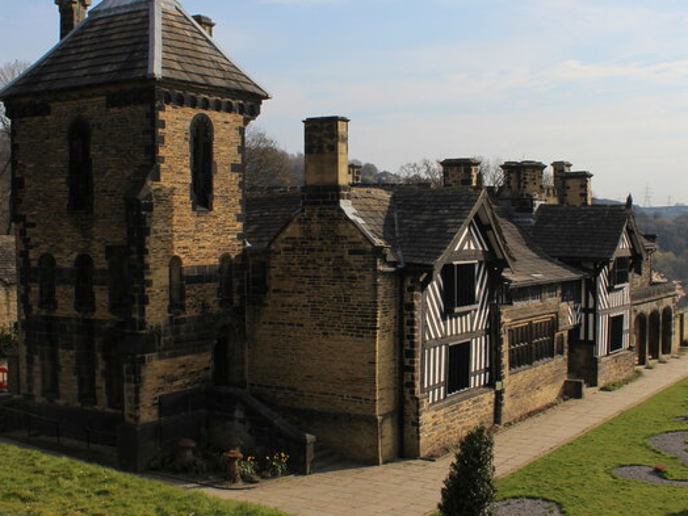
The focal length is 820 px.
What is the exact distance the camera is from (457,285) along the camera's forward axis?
2195cm

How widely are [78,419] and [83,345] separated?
184cm

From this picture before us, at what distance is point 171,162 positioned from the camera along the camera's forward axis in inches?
765

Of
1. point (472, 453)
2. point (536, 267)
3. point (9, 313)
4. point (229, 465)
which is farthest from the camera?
point (9, 313)

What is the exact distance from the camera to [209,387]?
68.0 feet

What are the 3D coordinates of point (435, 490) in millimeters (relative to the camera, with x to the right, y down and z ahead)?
(1993, 5055, 17855)

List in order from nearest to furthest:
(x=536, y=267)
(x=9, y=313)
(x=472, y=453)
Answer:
(x=472, y=453) < (x=536, y=267) < (x=9, y=313)

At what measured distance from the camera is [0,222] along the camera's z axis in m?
55.0

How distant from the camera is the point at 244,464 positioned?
1882cm

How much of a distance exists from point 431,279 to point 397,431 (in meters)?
3.88

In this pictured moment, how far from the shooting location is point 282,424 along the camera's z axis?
64.6ft

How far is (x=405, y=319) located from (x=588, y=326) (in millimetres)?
12200

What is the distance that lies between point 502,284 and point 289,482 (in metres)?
8.91

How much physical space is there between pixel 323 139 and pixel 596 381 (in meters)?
15.4

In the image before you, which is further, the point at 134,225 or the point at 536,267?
the point at 536,267

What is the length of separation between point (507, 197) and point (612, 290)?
569 centimetres

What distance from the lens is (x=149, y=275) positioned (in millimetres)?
19144

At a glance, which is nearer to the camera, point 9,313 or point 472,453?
point 472,453

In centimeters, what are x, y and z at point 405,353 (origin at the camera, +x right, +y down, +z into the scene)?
(152, 237, 2027)

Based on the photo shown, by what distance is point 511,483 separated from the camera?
18.0 m

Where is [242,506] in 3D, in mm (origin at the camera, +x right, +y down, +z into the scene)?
(-1781, 4364, 14612)

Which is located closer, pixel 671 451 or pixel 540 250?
pixel 671 451

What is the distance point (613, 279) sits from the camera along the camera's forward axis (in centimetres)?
3115
